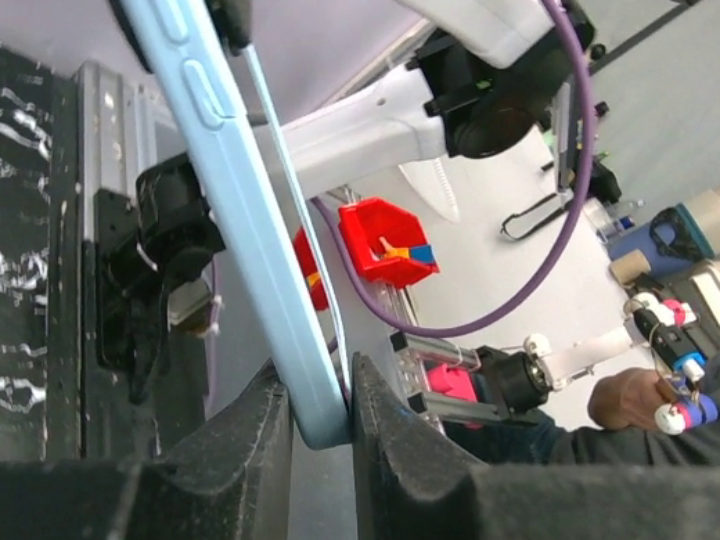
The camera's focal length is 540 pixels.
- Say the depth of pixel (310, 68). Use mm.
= 741
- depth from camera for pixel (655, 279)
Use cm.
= 210.8
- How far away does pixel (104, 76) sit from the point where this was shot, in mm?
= 643
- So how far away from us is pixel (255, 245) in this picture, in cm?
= 10.6
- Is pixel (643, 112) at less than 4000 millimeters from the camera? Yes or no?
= Yes.
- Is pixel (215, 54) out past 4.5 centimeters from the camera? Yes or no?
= Yes.
